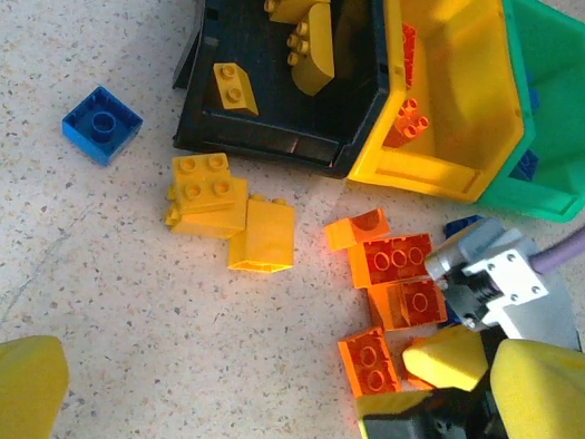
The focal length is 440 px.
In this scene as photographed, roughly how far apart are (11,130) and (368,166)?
0.721 feet

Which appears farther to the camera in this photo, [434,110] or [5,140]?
[434,110]

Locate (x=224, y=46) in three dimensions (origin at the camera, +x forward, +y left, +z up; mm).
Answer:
(309, 50, 126)

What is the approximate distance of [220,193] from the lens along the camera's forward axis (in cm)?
23.6

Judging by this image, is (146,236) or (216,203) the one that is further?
(146,236)

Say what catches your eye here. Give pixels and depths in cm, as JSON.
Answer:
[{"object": "blue brick", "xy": [100, 124], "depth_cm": 24.8}, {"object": "green bin", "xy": [567, 79], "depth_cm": 41.0}, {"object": "black bin", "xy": [250, 140], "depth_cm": 26.6}, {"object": "yellow bin", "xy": [450, 35], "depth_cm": 37.9}]

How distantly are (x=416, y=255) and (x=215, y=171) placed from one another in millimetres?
169

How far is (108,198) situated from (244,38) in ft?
0.518

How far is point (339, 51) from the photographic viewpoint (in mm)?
309

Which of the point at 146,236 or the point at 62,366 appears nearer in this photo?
the point at 62,366

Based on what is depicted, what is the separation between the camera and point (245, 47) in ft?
1.039

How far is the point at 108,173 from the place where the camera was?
25.6 centimetres

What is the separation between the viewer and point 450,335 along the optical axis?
27.1 centimetres

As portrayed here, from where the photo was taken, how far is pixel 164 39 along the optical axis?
29.2 centimetres

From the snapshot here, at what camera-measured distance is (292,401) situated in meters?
0.278

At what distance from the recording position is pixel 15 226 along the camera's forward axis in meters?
0.227

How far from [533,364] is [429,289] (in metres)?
0.250

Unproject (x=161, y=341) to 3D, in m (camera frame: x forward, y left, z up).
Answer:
(0.249, 0.076, -0.070)
